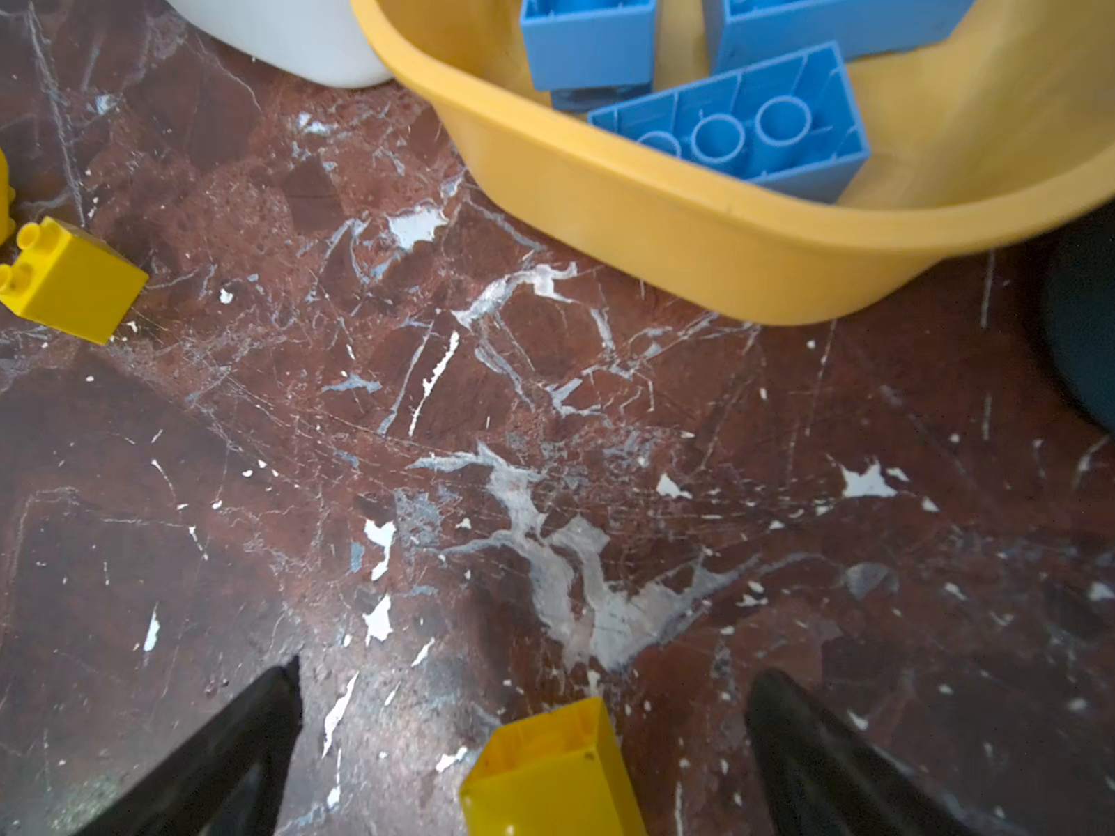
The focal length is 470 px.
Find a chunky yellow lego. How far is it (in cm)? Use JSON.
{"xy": [67, 285], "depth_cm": 16.7}
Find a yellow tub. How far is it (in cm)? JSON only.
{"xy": [1019, 120], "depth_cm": 11.1}
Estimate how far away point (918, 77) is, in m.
0.136
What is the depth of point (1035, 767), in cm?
10.7
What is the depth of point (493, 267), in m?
0.158
